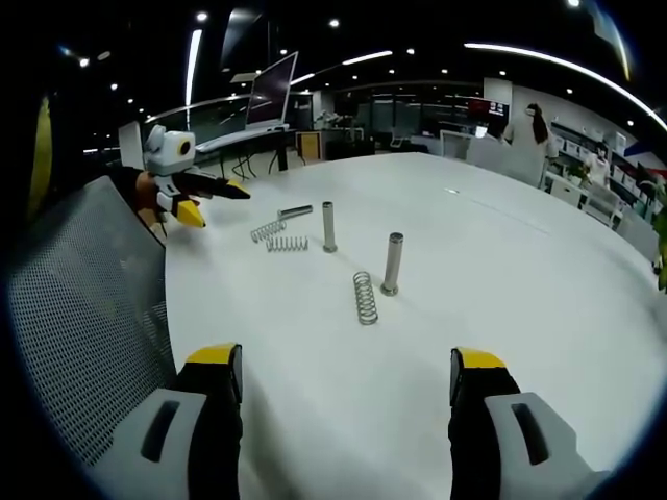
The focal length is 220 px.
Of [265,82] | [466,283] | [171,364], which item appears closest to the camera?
[171,364]

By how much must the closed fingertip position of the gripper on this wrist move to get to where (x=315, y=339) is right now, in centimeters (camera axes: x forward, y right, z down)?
(3.6, -2.5, 0.4)

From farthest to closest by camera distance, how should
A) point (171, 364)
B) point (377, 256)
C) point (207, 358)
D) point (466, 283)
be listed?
point (377, 256) → point (466, 283) → point (171, 364) → point (207, 358)

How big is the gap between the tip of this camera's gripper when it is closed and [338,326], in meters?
0.047

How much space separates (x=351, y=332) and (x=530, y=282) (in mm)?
231

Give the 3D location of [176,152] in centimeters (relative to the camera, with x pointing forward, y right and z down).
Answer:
(23.5, -24.8, -15.3)

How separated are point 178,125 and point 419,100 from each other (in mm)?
6106

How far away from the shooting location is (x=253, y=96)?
64.6 centimetres

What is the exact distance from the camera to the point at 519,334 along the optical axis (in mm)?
143

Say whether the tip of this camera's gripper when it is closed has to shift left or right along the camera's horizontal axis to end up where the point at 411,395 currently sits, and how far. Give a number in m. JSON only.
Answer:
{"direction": "right", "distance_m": 0.041}

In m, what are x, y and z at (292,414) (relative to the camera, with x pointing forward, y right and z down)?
(0.109, -0.031, 0.100)

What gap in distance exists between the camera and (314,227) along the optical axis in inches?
12.57

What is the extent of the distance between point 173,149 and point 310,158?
4978 millimetres

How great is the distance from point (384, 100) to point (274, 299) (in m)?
5.961

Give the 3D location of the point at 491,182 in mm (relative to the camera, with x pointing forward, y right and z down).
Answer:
(616, 524, -251)

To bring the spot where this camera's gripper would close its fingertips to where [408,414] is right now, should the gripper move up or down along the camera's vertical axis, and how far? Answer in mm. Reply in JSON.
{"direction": "down", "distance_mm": 38}

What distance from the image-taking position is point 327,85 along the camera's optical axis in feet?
15.405

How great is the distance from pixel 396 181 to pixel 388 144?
4965mm

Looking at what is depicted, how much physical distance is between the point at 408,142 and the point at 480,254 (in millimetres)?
4811

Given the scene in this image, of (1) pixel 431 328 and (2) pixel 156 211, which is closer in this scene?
(1) pixel 431 328

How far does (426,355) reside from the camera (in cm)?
14.3

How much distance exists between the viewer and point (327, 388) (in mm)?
126

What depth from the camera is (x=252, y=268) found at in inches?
9.41

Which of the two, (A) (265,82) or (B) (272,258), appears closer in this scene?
(B) (272,258)

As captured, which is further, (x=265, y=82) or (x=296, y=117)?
(x=296, y=117)

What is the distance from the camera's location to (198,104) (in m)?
3.769

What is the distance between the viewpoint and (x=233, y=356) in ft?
0.277
